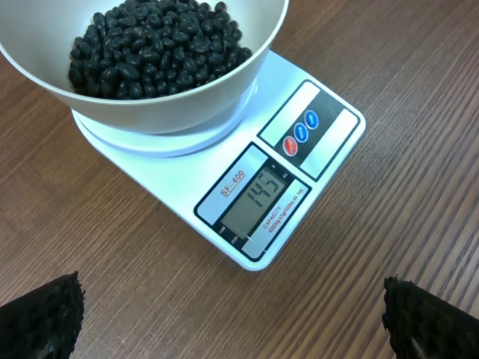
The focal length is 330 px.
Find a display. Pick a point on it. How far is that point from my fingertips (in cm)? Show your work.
Where the fingertips would meet: at (237, 295), depth ≈ 9.5 cm
Display: at (266, 185), depth ≈ 23.0 cm
Forward = object depth - fingertip depth = 23.0 - 9.5 = 13.5 cm
Right of the fingertips ≈ 2.0 cm
Down from the fingertips ≈ -3.0 cm
Total distance = √(forward² + right² + down²) = √(13.5² + 2.0² + (-3.0)²) = 14.0 cm
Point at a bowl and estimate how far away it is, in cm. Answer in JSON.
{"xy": [36, 26], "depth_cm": 20.5}
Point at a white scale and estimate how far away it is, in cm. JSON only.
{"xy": [238, 171], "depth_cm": 23.0}
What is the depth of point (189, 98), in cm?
15.8
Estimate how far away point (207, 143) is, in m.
0.226
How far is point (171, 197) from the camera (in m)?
0.222
